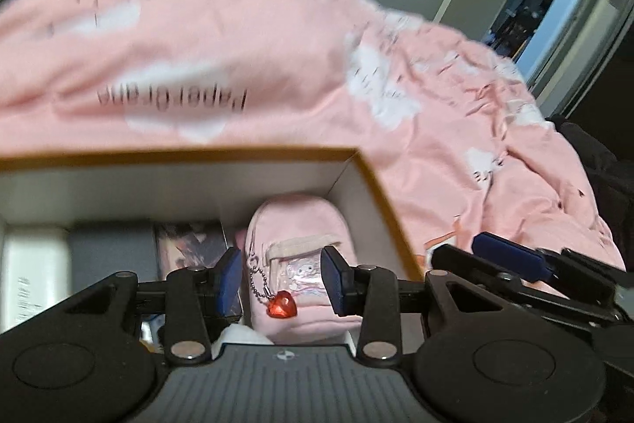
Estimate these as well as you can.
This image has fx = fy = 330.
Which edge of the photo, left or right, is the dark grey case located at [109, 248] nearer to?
left
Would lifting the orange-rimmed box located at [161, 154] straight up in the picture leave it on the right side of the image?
no
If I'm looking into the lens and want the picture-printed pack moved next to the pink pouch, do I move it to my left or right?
left
